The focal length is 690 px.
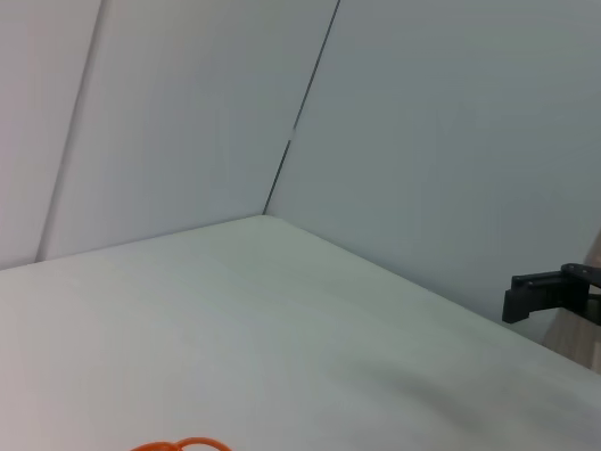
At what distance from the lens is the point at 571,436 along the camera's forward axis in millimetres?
609

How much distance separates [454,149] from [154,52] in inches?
15.47

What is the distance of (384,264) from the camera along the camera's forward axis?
2.897ft

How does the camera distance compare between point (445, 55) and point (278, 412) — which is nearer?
point (278, 412)

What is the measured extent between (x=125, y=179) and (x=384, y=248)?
372mm

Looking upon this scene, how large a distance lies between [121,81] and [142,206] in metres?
0.140

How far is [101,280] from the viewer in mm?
580

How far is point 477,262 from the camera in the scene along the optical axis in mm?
844

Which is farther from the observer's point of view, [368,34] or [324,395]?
[368,34]

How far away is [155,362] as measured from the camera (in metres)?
0.489

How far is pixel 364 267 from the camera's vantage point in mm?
857

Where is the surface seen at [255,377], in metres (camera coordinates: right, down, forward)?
(-0.034, 0.114, 0.517)

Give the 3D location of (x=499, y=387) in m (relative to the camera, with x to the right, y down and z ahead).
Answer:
(0.188, 0.154, 0.655)

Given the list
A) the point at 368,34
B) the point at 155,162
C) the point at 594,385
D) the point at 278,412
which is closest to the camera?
the point at 278,412

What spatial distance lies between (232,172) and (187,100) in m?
0.150

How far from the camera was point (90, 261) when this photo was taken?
606mm

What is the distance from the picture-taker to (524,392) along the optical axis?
2.177 ft

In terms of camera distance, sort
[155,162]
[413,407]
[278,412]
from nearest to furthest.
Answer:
1. [278,412]
2. [413,407]
3. [155,162]

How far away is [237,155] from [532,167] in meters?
0.340

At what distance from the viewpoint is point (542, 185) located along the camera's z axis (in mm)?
805

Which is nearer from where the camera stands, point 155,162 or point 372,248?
point 155,162

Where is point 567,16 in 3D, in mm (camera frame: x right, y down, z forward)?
(292, -229, 767)

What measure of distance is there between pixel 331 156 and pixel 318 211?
74 millimetres
